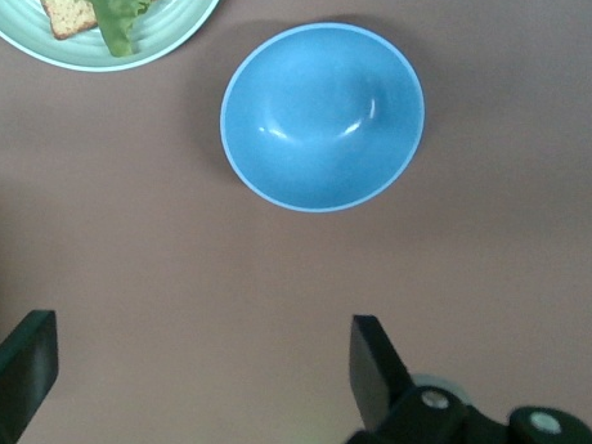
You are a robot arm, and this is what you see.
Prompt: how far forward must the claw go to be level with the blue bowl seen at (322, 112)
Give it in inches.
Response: Approximately 8.6 inches

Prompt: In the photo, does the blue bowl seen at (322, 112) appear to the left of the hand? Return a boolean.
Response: False

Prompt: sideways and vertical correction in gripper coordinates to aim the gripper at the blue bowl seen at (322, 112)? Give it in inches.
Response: Right: 2.9 inches, up: 2.9 inches

